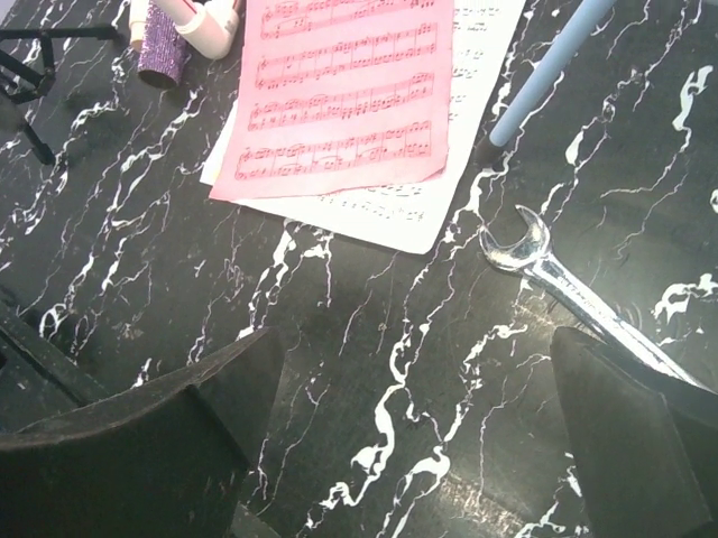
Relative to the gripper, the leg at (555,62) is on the right.
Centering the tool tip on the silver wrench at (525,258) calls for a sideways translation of 2.9 inches right.
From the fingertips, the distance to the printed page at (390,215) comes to 9.1 inches.
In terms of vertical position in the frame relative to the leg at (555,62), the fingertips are further down.
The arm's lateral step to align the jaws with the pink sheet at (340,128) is 2.5 inches left.
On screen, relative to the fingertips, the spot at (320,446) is lower.
